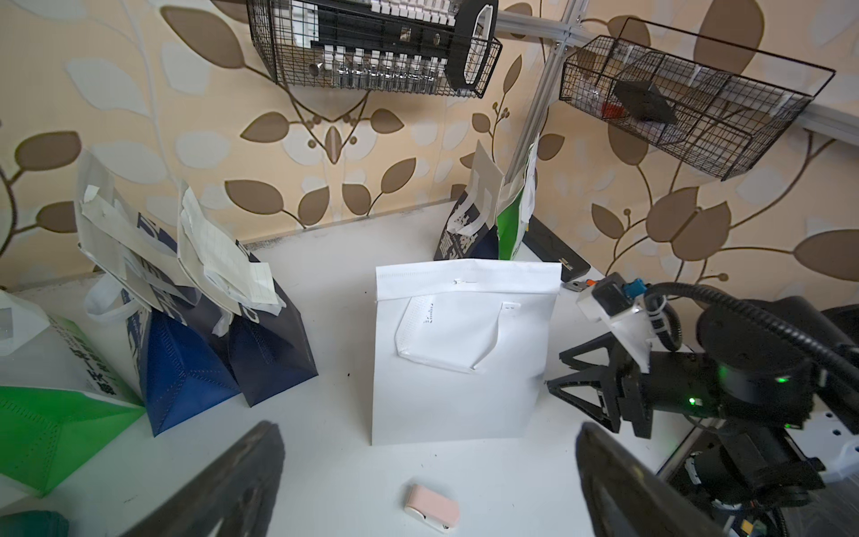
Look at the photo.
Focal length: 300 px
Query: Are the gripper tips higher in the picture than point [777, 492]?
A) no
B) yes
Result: B
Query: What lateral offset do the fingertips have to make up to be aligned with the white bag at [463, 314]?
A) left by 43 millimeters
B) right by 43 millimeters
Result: B
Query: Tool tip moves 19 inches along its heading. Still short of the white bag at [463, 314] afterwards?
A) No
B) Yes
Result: A
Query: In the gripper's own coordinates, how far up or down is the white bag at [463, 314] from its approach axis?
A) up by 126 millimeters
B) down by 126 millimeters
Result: B
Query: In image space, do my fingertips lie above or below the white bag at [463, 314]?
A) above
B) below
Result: B
